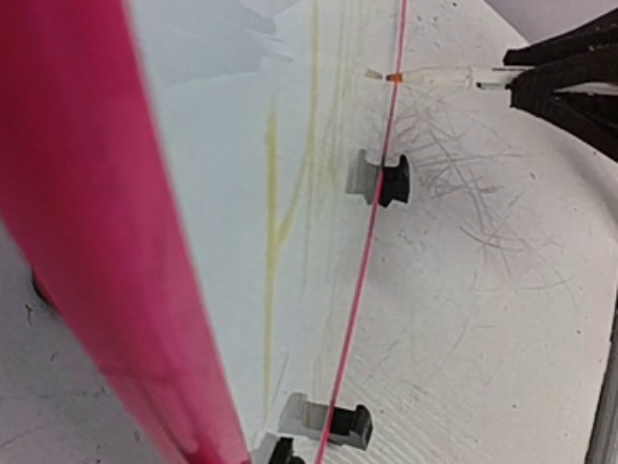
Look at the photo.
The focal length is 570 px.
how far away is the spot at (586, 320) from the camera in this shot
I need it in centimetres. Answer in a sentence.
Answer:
Relative to the camera, the spot at (586, 320) sits at a depth of 42.9 centimetres.
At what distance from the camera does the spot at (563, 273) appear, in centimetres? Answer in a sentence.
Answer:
The spot at (563, 273) appears at a camera distance of 44.1 centimetres.
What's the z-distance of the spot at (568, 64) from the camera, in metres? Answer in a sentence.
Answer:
Along the camera's viewing axis, the spot at (568, 64) is 0.214 metres out.
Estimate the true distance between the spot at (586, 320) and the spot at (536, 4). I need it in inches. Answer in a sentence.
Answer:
The direct distance between the spot at (586, 320) and the spot at (536, 4) works out to 15.6 inches.
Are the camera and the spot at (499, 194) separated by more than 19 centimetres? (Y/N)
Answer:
Y
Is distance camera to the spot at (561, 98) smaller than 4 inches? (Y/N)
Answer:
N
